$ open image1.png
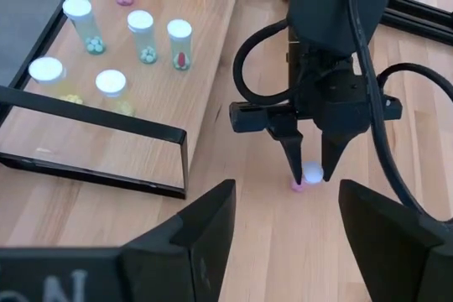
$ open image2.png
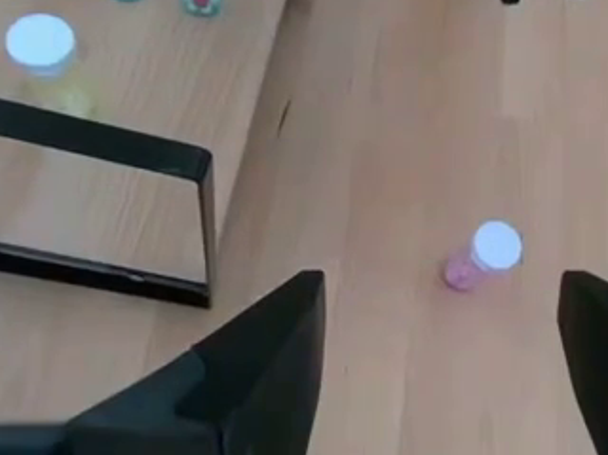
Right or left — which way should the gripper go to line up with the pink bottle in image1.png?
Right

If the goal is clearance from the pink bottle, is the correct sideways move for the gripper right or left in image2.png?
Left

